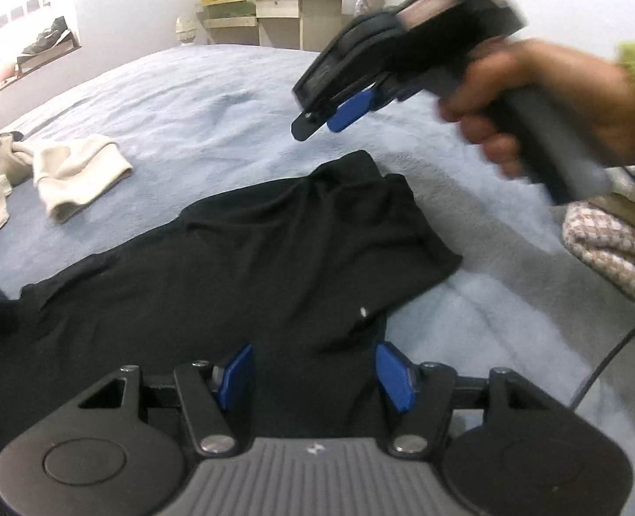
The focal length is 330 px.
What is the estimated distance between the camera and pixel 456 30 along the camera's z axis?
0.405ft

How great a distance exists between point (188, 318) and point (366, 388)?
0.360 ft

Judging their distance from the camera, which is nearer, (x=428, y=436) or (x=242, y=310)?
(x=428, y=436)

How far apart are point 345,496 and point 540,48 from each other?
0.193 m

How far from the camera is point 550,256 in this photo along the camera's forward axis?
21.7 cm

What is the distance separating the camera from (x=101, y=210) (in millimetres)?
263

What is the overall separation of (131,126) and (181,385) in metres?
0.454

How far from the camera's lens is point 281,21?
1.304 metres

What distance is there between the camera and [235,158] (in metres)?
0.315

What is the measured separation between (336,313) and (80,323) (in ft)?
0.563

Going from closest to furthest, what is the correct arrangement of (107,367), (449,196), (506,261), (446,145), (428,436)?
(428,436)
(107,367)
(506,261)
(449,196)
(446,145)

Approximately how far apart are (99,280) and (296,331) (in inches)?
5.97

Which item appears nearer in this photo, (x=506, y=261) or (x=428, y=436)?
(x=428, y=436)

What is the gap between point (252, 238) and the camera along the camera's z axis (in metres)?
0.226

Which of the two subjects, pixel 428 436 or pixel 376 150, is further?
pixel 376 150

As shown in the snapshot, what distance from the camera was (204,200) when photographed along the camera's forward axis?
0.830ft

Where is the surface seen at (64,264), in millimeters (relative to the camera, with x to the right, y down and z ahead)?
(-214, 4, 215)

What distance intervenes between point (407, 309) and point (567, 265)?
15.2 centimetres

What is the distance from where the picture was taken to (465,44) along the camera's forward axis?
131 millimetres

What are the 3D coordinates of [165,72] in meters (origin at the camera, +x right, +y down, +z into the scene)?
(-0.358, -0.440, 0.618)

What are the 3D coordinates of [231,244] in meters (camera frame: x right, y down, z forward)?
(-0.061, -0.010, 0.224)

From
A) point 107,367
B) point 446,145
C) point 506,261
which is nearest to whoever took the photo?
point 107,367

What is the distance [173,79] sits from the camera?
0.557 meters
